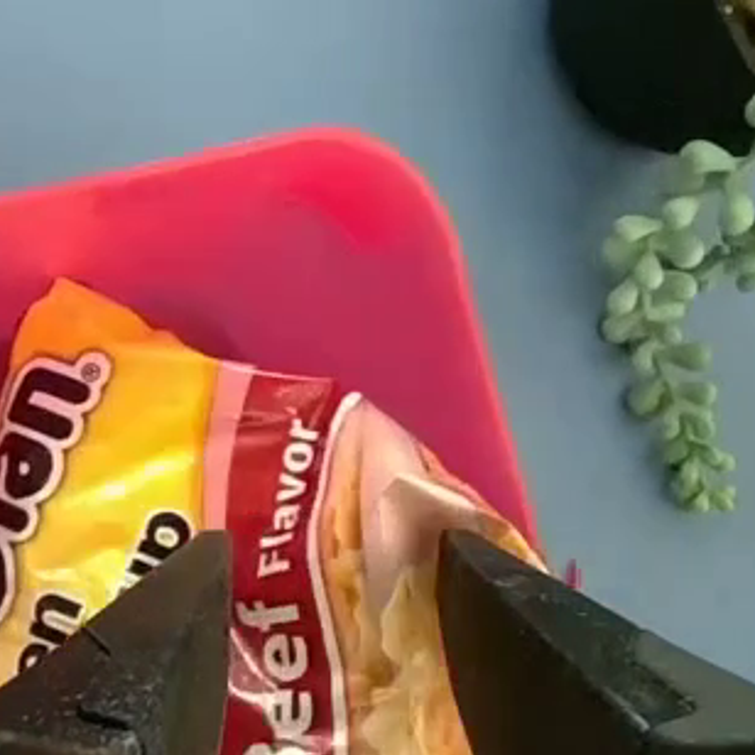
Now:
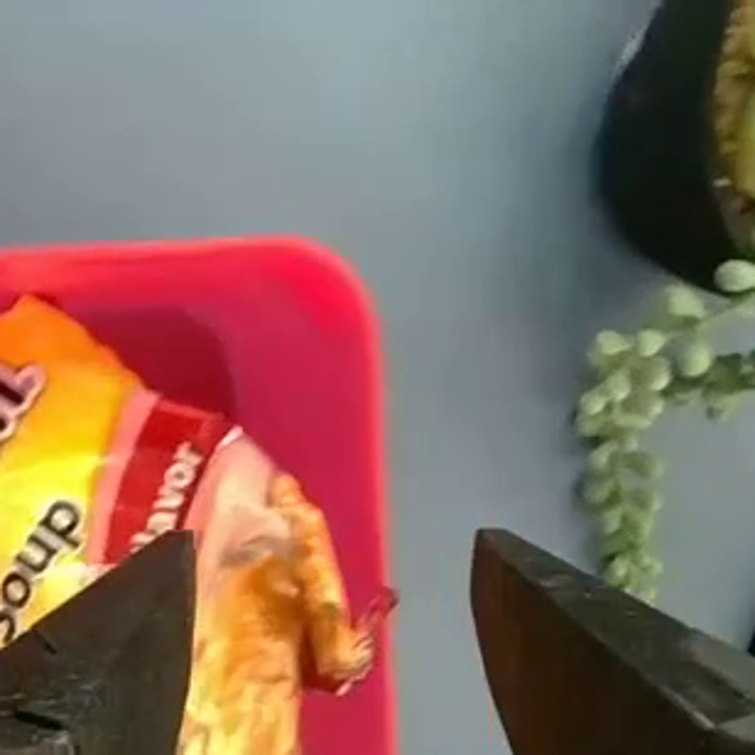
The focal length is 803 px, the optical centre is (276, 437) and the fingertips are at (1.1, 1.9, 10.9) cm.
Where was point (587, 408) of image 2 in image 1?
[617, 307]
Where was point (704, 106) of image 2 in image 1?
out of view
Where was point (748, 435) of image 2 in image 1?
out of view
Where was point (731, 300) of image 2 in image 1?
out of view
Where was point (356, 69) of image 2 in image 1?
out of view
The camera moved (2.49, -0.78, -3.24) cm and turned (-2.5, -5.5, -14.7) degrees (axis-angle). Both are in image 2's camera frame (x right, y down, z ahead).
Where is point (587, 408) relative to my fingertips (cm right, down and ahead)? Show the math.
Match in image 1: (617, 307)
Lens distortion: small
Without the rotation = (617, 307) rotated by (2.5, 5.5, 14.7) degrees = (742, 370)
Parallax in x = 742 - 587 = 155 px
Pixels from centre = 742 - 276 = 466 px
Depth = (focal length · move right - pixels from centre · move ahead) / parallax = (803 · 2.49 - 466 · (-3.24)) / 155 = (1999.47 - (-1509.84)) / 155 = 3509.31 / 155 = 22.6 cm
Right of the camera = (x - centre x) · depth / focal length = (587 - 276) · 22.6 / 803 = 8.8 cm
Down from the camera = (y - centre y) · depth / focal length = (408 - 437) · 22.6 / 803 = -0.8 cm
From the fingertips = (right, down, depth) - fingertips = (8.8, -0.8, 22.6) - (1.1, 1.9, 10.9) = (7.7, -2.7, 11.7) cm
Is that point where the fingertips would close? no
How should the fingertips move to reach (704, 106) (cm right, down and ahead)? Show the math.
Match in image 1: out of view, so can't triangulate
Estimated depth ≈ 17.7 cm
Right of the camera ≈ 9.6 cm
Down from the camera ≈ -7.4 cm
From the fingertips = (right, down, depth) - fingertips = (9.6, -7.4, 17.7) - (1.1, 1.9, 10.9) = (8.5, -9.3, 6.8) cm
Is that point where the fingertips would close? no
